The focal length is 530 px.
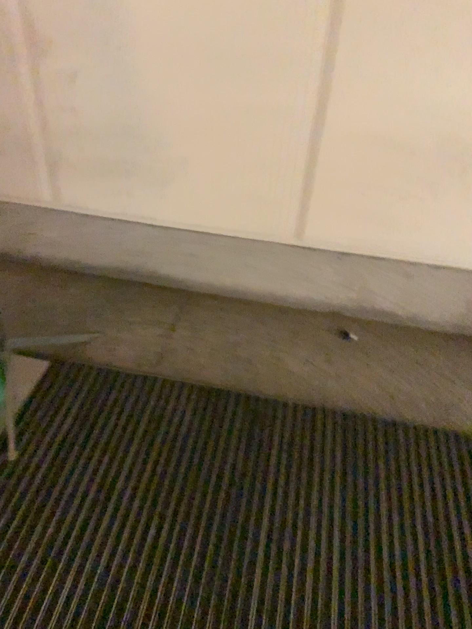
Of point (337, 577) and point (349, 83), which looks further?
point (349, 83)

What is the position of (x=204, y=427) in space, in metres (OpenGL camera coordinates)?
(-0.10, -0.37, -1.64)

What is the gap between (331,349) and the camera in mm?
1923

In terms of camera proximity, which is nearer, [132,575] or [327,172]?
[132,575]

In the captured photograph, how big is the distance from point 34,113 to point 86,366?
86 centimetres

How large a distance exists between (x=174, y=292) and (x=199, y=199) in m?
0.43

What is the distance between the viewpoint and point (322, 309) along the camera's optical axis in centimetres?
208

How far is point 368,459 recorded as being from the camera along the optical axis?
1575mm

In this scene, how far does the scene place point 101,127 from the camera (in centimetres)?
174

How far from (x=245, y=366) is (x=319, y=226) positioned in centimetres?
56

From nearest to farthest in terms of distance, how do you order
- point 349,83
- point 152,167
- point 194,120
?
point 349,83
point 194,120
point 152,167

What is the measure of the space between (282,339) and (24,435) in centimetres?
93

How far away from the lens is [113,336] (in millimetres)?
1908

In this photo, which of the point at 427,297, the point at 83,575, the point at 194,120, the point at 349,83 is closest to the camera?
the point at 83,575

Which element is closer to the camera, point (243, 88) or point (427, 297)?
point (243, 88)

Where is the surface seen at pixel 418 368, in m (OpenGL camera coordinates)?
(0.65, -0.22, -1.87)

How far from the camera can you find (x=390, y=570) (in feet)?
4.35

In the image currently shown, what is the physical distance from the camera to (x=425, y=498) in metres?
1.49

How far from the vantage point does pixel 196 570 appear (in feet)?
4.28

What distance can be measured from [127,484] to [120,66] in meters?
1.23

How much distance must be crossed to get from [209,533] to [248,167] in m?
1.13

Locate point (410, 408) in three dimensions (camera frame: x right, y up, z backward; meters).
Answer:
(0.58, -0.33, -1.75)

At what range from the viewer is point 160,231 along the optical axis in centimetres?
197
